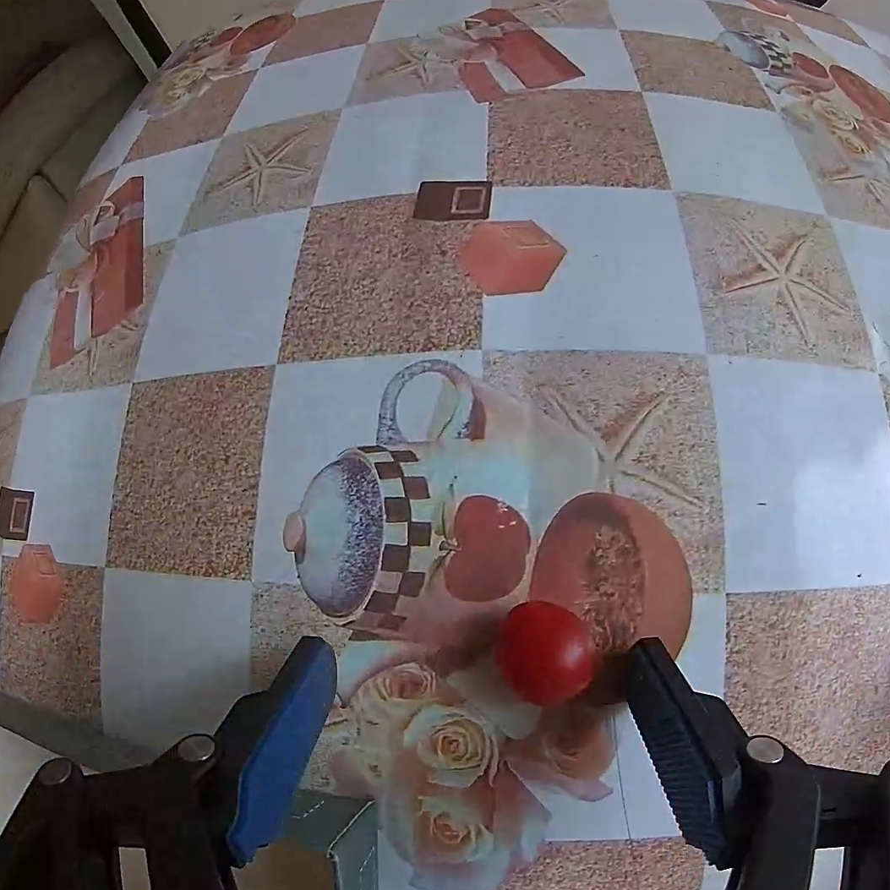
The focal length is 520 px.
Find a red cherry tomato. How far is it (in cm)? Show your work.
Pixel: (545, 647)
Opposite edges: (500, 670), (589, 631)
Size in pixels = √((589 − 500)² + (670 − 631)²) = 97 px
Actual size ≈ 2.1 cm
Depth = focal length × actual size / size in pixels = 520 × 2.1 / 97 = 11.3 cm
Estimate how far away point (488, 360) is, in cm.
14.0
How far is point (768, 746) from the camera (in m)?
0.07
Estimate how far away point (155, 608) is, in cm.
13.7
